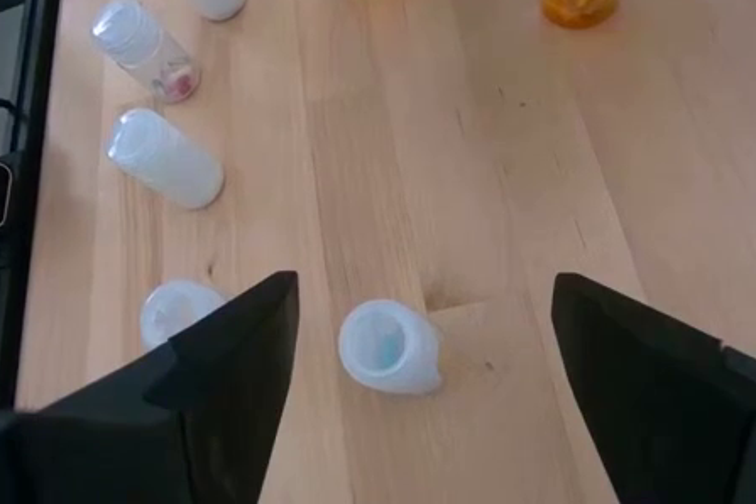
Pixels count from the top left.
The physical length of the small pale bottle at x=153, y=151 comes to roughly 6.4 cm.
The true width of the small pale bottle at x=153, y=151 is 3.1 cm.
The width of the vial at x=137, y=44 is 3.2 cm.
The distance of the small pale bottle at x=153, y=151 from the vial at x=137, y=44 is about 7.7 cm.
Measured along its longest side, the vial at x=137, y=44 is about 6.7 cm.
